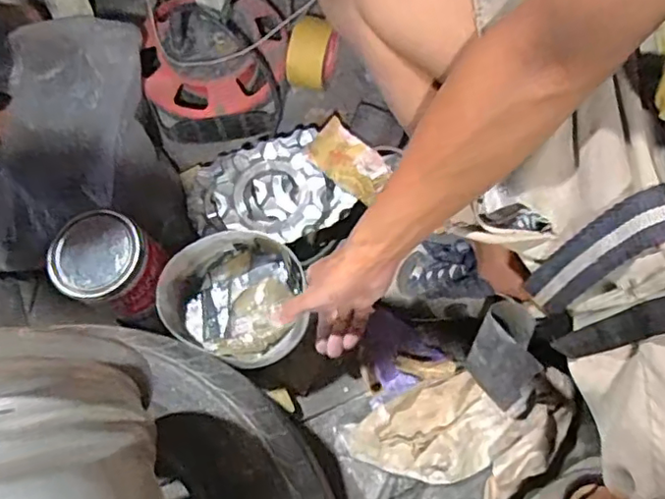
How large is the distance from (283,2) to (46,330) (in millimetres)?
694

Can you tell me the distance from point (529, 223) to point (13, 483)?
1.350 ft

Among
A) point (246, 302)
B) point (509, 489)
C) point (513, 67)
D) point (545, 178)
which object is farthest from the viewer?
point (246, 302)

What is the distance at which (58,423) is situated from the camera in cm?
33.4

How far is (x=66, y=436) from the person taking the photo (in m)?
0.337

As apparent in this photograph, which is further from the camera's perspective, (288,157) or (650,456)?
(288,157)

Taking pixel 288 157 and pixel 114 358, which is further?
pixel 288 157

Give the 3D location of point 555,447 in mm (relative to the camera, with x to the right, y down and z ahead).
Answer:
(244, 216, 648)

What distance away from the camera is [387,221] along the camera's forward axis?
53.3cm

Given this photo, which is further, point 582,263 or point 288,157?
point 288,157

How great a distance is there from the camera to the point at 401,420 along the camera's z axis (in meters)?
0.662

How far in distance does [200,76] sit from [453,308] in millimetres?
430

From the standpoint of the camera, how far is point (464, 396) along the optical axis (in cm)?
68.2

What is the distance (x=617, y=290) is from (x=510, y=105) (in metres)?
0.152

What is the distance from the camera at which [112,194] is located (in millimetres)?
765

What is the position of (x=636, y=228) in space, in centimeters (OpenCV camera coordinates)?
(20.1, -1.4, 39.1)

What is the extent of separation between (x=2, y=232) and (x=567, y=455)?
73.4 cm

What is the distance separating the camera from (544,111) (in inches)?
16.52

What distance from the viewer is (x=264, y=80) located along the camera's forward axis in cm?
78.8

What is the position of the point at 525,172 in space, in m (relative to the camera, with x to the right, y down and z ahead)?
(0.157, -0.063, 0.483)

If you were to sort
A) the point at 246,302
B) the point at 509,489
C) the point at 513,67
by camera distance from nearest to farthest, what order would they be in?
the point at 513,67, the point at 509,489, the point at 246,302

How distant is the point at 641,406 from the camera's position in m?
0.414

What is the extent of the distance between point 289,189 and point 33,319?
379 millimetres
